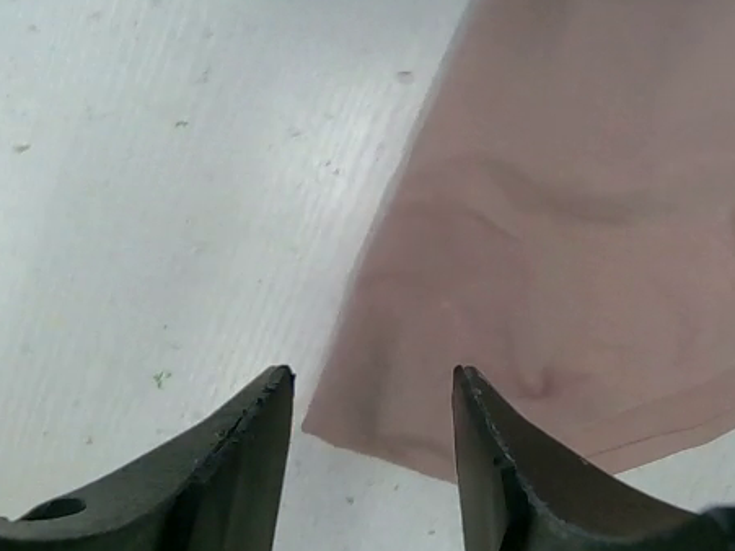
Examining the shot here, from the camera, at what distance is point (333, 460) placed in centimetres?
22.1

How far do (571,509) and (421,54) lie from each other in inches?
6.69

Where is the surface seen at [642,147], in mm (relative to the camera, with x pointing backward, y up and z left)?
(-207, 43, -93)

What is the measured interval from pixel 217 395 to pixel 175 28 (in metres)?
0.12

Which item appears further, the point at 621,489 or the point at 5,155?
the point at 5,155

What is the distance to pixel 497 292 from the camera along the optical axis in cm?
21.3

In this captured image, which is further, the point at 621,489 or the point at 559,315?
the point at 559,315

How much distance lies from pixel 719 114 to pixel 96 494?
21.3 centimetres

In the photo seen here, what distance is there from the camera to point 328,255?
215 mm

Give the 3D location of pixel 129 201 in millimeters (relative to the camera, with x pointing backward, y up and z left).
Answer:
(-216, 25, 79)

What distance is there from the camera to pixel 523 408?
0.710ft

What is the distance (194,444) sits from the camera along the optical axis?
98mm

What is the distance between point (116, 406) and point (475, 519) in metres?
0.16

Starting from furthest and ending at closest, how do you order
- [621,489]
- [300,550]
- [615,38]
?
[300,550] → [615,38] → [621,489]

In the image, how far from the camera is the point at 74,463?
0.739 ft

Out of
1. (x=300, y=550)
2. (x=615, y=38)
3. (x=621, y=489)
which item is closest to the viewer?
(x=621, y=489)

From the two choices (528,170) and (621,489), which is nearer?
(621,489)

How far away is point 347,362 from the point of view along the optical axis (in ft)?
0.71

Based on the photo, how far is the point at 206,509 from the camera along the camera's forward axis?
79 millimetres

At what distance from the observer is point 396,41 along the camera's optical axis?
0.21 metres

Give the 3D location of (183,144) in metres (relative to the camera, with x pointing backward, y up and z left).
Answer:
(-0.214, 0.043, 0.061)

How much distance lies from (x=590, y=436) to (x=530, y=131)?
0.351ft

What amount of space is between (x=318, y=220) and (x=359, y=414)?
6.8cm
